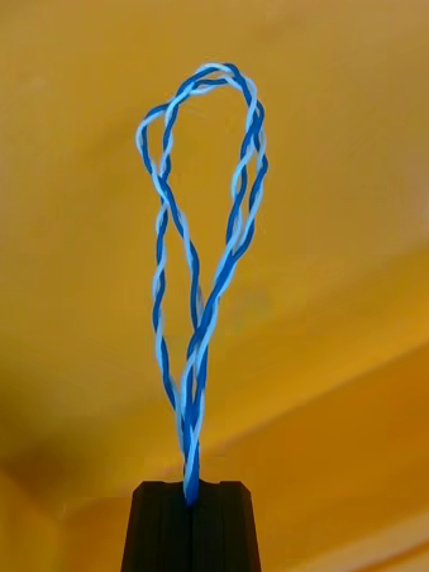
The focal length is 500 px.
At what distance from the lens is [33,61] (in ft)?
0.490

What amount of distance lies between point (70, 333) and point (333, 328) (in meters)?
0.109

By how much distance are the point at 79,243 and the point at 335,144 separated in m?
0.099

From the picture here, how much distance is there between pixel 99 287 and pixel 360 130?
112 mm

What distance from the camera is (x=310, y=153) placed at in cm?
17.5

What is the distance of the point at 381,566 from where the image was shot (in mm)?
190

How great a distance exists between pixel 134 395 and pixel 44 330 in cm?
5.0

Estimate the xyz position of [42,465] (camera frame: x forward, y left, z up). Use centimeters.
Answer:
(23.7, 8.1, -8.4)

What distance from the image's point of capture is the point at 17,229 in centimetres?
17.7

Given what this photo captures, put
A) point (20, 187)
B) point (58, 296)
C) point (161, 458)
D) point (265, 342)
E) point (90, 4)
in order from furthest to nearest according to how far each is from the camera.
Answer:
point (161, 458) > point (265, 342) > point (58, 296) > point (20, 187) > point (90, 4)

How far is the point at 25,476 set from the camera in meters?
0.240

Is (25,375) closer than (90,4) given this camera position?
No

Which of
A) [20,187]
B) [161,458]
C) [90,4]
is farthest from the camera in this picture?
[161,458]

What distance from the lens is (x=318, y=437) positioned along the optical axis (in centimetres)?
22.3

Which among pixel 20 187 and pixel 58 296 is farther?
pixel 58 296

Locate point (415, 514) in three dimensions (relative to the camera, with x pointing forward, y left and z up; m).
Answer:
(0.181, -0.070, -0.079)

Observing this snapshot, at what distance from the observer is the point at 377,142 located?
17.6cm

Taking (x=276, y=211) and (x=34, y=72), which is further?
(x=276, y=211)

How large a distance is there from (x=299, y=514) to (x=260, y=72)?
16.5 cm

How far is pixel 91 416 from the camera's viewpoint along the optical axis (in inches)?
8.86

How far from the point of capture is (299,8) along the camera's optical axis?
0.151 meters

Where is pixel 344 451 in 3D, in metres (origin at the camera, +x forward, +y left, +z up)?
(0.212, -0.053, -0.068)

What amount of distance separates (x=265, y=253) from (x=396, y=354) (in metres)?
0.082
